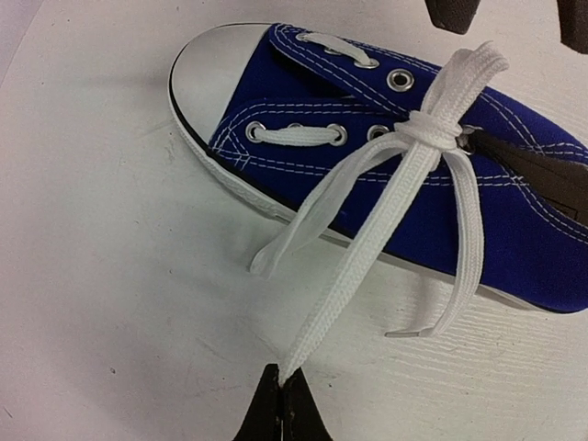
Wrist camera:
[request] distance from camera to point x=121, y=120 in m?
[reply] 0.202 m
[request] distance from camera to point x=412, y=260 in m?
[reply] 0.118 m
[request] distance from camera to point x=281, y=247 in m?
[reply] 0.151 m
